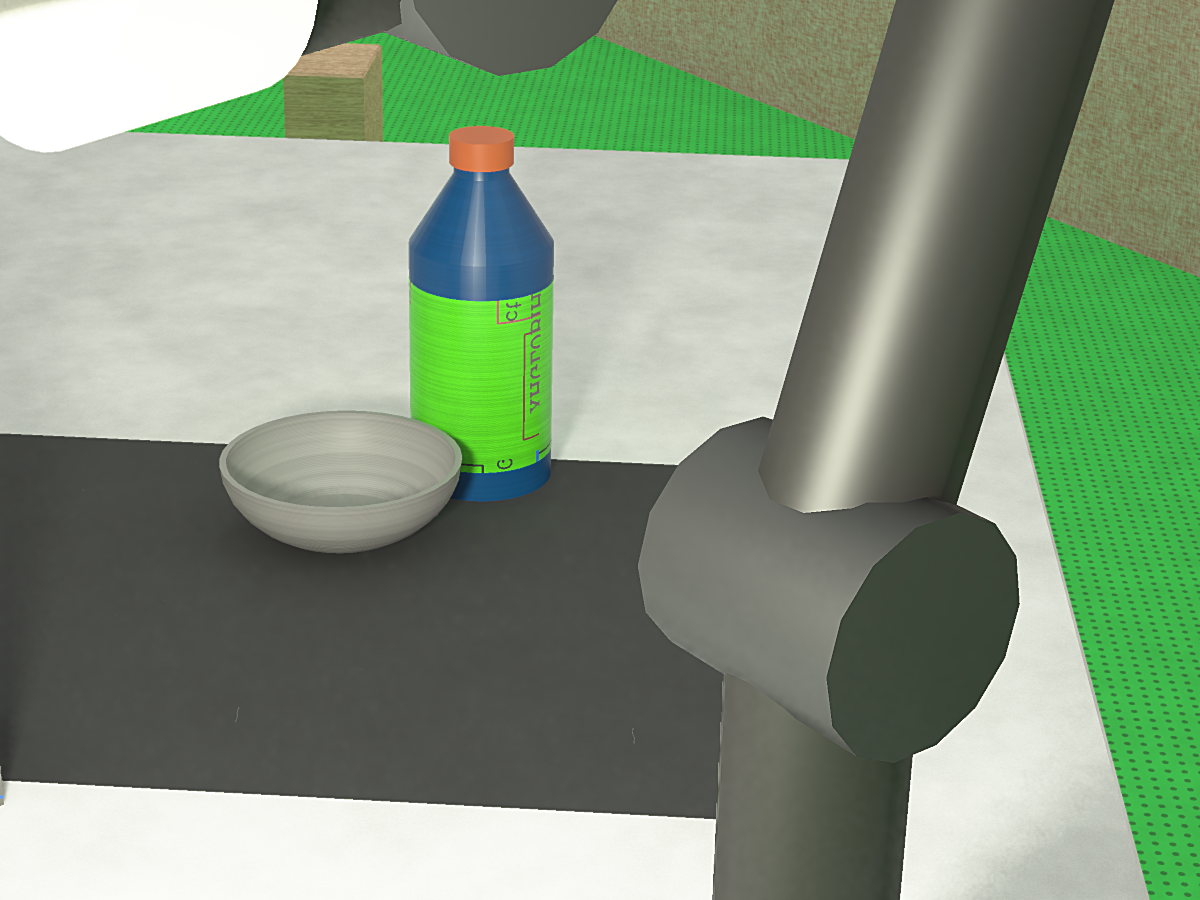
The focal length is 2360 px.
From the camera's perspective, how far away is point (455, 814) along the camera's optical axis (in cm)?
88.2

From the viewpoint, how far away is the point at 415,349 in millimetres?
1118

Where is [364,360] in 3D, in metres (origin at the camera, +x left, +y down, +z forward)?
(0.129, -0.049, 1.292)

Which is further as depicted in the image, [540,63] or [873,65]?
[873,65]

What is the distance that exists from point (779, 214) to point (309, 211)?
0.998 ft

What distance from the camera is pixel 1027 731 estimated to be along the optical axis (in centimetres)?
94.6

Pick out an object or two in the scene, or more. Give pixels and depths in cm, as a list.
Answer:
- bottle (484, 321): 109.3 cm

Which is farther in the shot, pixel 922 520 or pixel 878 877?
pixel 878 877

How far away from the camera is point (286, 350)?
1303 mm

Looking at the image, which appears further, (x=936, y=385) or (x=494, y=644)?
(x=494, y=644)

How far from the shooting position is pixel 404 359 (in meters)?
1.294

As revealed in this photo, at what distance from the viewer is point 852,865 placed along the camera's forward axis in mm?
631

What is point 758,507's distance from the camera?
1.983 ft

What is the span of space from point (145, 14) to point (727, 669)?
248 mm

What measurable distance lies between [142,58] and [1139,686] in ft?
7.367

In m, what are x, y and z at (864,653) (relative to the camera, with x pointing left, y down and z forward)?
(-0.065, 0.050, 0.584)

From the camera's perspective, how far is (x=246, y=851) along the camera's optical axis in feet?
2.811

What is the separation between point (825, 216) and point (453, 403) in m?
0.494
